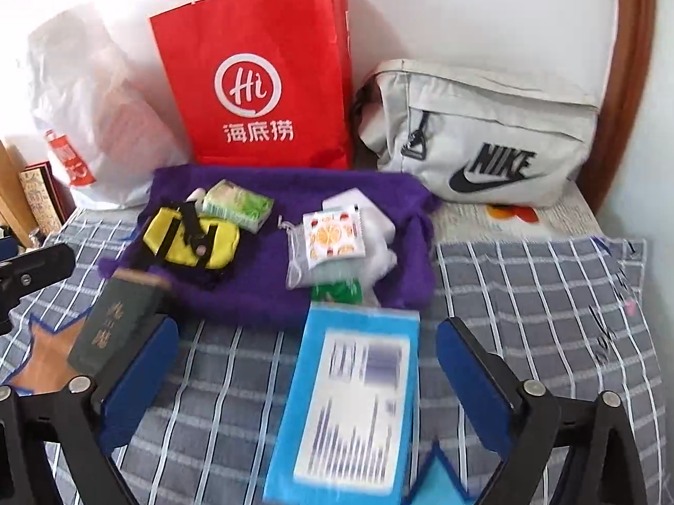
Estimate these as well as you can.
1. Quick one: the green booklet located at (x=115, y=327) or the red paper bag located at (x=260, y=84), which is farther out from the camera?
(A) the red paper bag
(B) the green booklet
A
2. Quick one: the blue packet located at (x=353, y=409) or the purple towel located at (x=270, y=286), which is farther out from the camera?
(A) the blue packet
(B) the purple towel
B
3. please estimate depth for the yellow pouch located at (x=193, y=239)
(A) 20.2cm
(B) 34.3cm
B
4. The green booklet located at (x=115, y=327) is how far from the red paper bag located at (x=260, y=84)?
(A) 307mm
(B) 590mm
A
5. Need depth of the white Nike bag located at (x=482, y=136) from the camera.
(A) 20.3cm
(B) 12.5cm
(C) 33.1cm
C
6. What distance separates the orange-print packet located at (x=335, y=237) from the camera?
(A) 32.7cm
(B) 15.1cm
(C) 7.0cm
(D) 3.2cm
A
